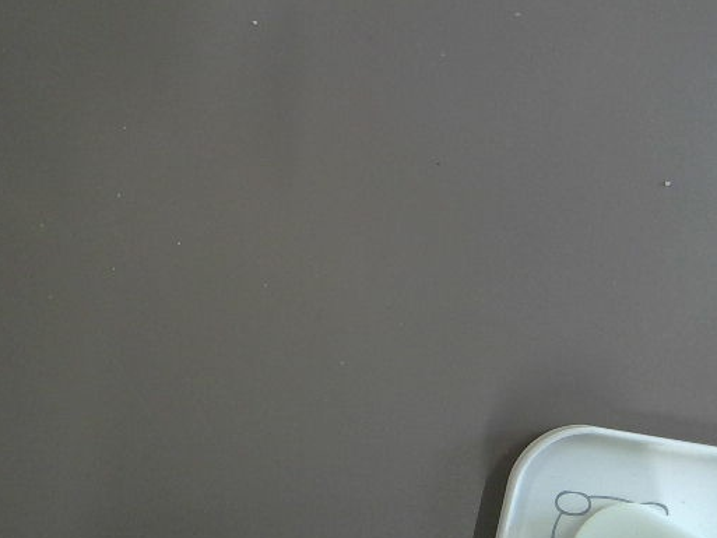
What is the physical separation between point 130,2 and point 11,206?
0.099 metres

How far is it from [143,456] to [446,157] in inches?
7.54

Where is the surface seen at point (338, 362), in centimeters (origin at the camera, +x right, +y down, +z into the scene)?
(-0.9, 4.3, 29.9)

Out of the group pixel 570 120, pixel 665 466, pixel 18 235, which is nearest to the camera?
pixel 18 235

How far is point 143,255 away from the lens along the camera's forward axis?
0.285m

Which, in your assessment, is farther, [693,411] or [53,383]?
[693,411]

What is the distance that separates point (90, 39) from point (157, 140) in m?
0.049

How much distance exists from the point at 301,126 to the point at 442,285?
0.096 meters

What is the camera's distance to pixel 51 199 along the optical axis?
0.278m

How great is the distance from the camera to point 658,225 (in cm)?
31.0

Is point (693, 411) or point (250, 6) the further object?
point (693, 411)

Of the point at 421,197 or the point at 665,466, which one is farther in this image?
the point at 665,466

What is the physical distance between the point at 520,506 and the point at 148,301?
199mm

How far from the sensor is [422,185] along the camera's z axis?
0.967ft

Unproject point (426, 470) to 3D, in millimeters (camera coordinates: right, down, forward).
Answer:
(33, 95, 309)

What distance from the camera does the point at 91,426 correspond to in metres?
0.290

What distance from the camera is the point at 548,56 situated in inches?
11.61

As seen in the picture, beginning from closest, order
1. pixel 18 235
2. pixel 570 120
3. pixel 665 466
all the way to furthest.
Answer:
pixel 18 235 → pixel 570 120 → pixel 665 466

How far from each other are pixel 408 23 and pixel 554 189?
0.101 m

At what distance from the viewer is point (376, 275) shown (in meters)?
0.297

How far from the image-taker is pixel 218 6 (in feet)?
0.909

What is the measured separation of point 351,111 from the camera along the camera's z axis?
0.288 m

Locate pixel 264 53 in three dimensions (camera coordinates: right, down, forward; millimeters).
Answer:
(-40, -93, 281)
